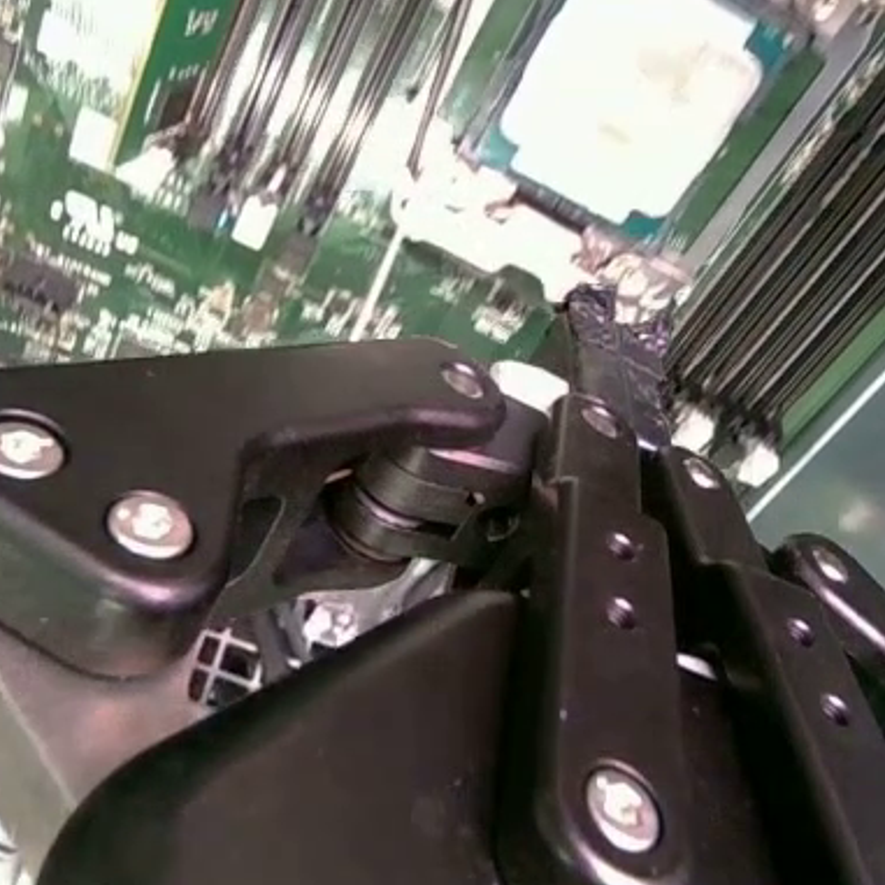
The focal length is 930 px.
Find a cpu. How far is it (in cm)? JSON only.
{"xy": [626, 75], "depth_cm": 18.7}
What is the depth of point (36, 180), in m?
0.21
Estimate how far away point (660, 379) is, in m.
0.15
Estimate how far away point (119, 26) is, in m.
0.19
